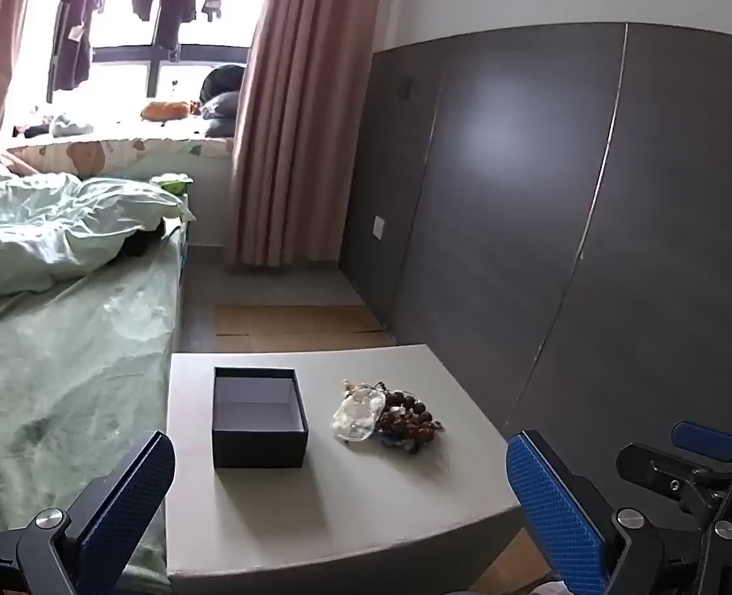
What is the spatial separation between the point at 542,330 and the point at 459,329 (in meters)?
0.327

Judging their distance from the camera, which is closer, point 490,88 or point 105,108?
point 490,88

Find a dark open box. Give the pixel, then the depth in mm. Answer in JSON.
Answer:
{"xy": [259, 417], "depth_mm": 431}

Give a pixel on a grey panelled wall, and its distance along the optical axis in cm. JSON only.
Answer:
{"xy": [626, 222], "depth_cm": 64.0}

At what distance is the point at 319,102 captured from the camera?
5.370 ft

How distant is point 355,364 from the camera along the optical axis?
0.611 m

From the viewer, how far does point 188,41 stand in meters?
2.018

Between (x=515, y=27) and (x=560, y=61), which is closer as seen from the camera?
(x=560, y=61)

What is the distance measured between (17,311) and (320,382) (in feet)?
1.894

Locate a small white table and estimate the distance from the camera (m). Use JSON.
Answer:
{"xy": [321, 513], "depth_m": 0.354}

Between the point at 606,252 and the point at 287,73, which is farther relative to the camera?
the point at 287,73

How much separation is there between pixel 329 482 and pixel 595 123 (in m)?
0.826

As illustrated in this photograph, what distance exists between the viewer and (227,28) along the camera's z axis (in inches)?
80.90

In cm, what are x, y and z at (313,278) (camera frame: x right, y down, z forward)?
(-25.8, -9.3, 196.0)

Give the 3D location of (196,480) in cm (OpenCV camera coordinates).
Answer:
(-17.3, 18.8, 35.3)

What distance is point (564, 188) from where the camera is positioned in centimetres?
78.6

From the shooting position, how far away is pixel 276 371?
46.9 centimetres

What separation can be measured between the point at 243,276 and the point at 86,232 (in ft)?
3.583

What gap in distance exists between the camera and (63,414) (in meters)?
0.366

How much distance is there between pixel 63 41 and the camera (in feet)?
4.283
